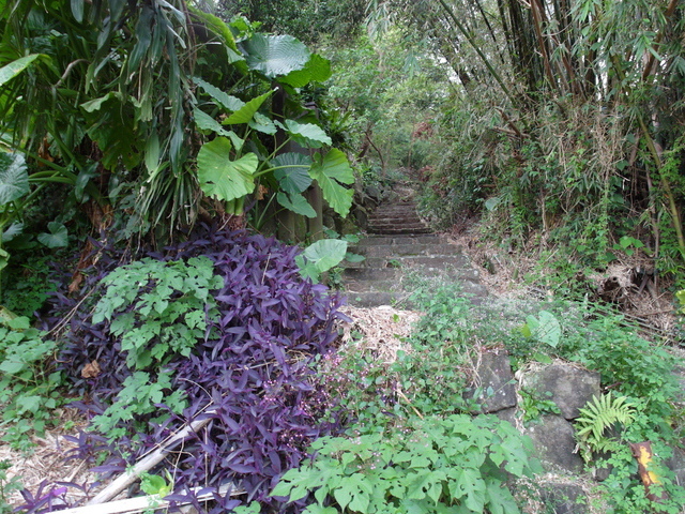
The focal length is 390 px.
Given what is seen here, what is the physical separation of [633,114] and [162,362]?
134 inches

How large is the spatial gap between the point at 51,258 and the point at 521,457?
2792mm

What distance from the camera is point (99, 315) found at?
5.96 feet

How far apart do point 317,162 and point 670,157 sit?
94.9 inches

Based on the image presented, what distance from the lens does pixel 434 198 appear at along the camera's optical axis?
581 centimetres

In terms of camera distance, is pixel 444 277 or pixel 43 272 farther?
pixel 444 277

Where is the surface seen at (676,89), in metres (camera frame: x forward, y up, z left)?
(2.63, 1.12, -2.24)

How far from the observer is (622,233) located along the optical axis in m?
3.09

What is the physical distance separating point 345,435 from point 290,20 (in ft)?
20.7

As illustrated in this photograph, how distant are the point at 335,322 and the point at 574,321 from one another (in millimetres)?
1387

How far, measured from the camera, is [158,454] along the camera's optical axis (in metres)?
1.70

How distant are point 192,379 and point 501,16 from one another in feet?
13.2

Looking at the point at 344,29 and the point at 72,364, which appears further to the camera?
the point at 344,29

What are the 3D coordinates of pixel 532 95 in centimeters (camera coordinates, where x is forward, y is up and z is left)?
(366, 150, -177)

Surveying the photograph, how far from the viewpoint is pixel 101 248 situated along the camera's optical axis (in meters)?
2.26

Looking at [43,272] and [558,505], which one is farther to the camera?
[43,272]

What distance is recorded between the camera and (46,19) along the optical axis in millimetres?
2178

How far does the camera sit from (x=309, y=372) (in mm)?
1891

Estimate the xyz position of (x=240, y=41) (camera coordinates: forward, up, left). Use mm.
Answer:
(2547, 1399, 663)

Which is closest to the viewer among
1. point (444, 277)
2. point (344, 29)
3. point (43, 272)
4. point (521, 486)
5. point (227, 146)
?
point (521, 486)

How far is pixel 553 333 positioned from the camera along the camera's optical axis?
6.79ft

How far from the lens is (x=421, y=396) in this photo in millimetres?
1931

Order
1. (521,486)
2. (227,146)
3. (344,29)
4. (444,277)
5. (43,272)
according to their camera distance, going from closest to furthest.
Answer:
(521,486) < (227,146) < (43,272) < (444,277) < (344,29)
